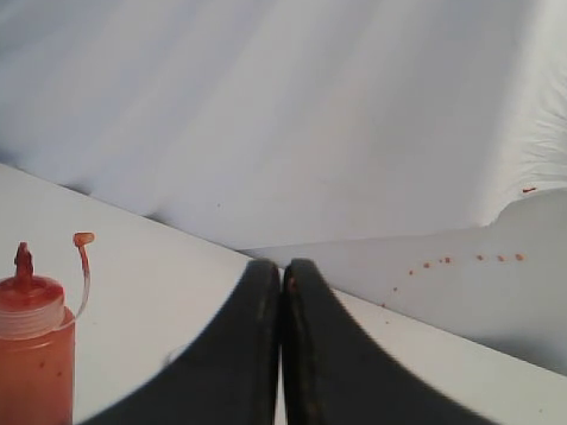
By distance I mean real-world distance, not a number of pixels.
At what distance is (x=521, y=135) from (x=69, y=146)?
771 millimetres

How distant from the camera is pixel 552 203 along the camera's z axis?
679mm

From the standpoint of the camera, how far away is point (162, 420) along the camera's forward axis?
0.062 m

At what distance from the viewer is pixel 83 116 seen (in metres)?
1.015

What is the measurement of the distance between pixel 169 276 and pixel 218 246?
5.12 inches

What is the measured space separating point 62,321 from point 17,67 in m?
0.811

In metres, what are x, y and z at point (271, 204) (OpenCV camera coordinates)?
(-0.018, -0.011, 0.864)

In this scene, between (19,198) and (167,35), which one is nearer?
(167,35)

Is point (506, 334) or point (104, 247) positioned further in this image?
point (104, 247)

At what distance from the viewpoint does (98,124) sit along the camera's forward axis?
100.3cm

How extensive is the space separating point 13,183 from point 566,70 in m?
0.922

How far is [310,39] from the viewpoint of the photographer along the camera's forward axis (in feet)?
2.494

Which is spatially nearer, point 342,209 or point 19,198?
point 342,209

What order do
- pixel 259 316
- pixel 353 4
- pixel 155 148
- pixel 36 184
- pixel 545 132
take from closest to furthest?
pixel 259 316 < pixel 545 132 < pixel 353 4 < pixel 155 148 < pixel 36 184

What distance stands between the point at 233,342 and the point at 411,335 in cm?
70.8

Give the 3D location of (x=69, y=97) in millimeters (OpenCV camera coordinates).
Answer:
(-378, -203, 1020)

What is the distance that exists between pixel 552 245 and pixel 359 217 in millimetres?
233

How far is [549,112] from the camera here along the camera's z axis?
63.0 centimetres

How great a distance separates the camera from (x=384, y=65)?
71.7 cm

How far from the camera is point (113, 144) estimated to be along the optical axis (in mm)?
999

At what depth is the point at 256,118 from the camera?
835 mm

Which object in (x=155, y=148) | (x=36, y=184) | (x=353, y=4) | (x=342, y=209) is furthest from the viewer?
(x=36, y=184)

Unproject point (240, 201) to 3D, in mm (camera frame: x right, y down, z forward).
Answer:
(-65, -17, 891)
